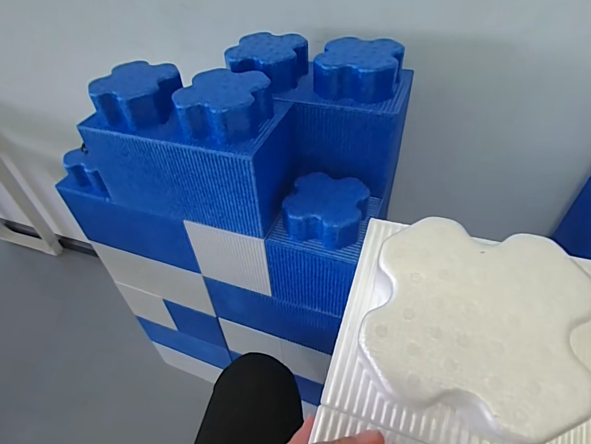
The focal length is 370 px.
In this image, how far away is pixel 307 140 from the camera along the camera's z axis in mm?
599

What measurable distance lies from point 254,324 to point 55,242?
1307 mm

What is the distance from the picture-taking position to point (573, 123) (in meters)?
0.674

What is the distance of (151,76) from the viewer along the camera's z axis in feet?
1.804

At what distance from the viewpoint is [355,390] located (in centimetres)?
25.1

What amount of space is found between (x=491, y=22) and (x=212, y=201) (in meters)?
0.562

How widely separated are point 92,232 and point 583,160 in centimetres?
93.0

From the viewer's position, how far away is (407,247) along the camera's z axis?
9.57 inches

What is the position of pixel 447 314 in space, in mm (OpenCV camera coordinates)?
(87, 54, 219)

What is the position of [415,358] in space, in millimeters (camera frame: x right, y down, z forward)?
(67, 77, 211)

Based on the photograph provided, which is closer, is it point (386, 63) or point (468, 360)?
point (468, 360)

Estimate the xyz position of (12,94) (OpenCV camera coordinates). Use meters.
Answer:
(-1.059, -0.474, 1.340)

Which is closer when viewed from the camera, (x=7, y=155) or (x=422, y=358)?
(x=422, y=358)

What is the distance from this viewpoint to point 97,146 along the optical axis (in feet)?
1.881

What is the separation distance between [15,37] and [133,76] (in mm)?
1213

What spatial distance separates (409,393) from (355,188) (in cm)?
40.5

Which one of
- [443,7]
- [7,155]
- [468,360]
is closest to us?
[468,360]

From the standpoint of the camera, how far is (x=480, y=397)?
0.652ft

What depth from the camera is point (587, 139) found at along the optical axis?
26.26 inches

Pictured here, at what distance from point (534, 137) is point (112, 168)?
755mm

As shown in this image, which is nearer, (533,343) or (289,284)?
(533,343)

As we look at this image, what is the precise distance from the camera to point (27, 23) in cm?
138.9

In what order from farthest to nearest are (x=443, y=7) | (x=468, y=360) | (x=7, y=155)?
(x=7, y=155), (x=443, y=7), (x=468, y=360)
